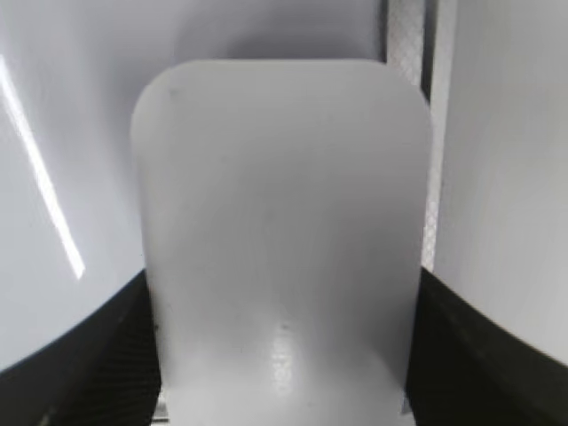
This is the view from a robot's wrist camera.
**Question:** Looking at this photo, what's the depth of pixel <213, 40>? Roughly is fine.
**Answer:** 12 cm.

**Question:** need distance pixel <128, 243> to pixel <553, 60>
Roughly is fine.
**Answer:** 15 cm.

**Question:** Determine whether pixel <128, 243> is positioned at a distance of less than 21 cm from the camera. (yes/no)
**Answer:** Yes.

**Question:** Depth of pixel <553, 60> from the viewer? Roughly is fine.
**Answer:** 12 cm.

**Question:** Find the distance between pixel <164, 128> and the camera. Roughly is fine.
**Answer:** 8 cm.

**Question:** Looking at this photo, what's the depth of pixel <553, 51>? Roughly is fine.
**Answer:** 12 cm.

